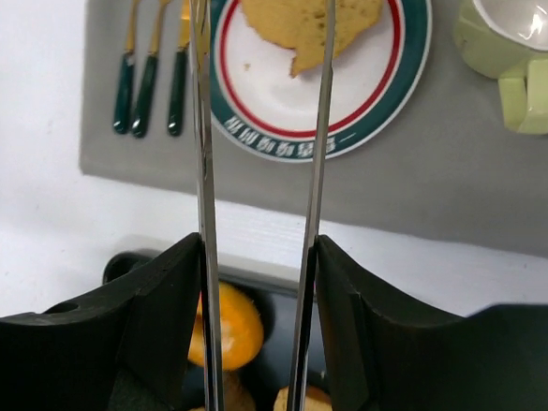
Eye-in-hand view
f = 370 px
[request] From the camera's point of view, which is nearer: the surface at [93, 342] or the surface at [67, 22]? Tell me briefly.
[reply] The surface at [93, 342].
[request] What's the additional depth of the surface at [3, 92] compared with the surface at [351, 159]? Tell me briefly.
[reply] 14.1 centimeters behind.
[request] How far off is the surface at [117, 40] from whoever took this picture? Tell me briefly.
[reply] The camera is 37.5 centimeters from the surface at [117, 40].
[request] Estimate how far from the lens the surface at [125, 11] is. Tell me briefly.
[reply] The camera is 36.8 centimeters from the surface at [125, 11].
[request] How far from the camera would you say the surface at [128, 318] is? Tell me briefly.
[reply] Its depth is about 7.4 centimeters.
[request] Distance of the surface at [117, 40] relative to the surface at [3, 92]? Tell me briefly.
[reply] Just about 19.7 centimeters.
